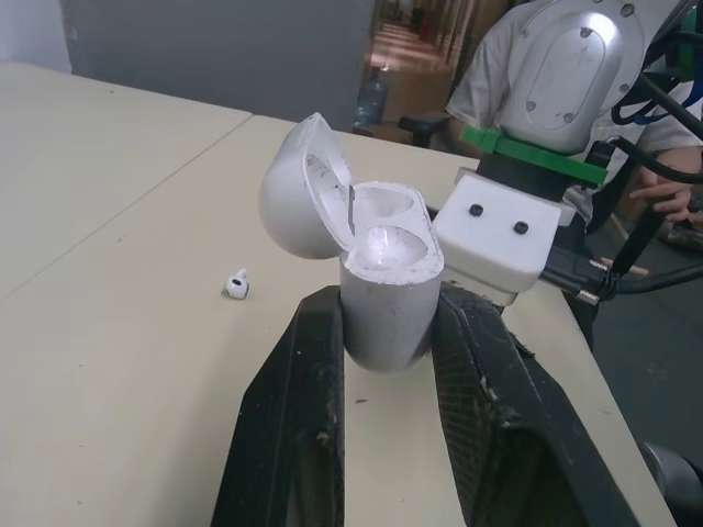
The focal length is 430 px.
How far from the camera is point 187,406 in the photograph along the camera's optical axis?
0.21m

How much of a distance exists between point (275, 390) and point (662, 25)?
0.22 meters

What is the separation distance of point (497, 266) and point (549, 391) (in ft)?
0.33

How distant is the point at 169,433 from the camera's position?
0.659ft

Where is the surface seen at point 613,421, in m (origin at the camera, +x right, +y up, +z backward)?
(0.153, -0.093, -0.256)

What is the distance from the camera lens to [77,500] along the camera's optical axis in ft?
0.56

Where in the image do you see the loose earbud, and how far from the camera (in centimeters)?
(234,288), 28.5 centimeters

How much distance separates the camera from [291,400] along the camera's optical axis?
0.06m

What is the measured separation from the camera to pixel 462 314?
3.05 inches

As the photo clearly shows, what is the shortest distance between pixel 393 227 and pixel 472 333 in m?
0.03

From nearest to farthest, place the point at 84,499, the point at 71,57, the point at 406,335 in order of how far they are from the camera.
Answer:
1. the point at 406,335
2. the point at 84,499
3. the point at 71,57

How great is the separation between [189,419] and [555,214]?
0.19 m

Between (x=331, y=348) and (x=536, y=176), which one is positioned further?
(x=536, y=176)

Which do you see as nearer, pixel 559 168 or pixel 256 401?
pixel 256 401

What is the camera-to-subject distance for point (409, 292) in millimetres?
78

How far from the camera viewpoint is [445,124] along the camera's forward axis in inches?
37.69

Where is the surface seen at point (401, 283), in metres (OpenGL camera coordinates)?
(0.008, -0.003, -0.077)

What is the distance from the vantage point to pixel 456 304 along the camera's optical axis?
0.265 ft
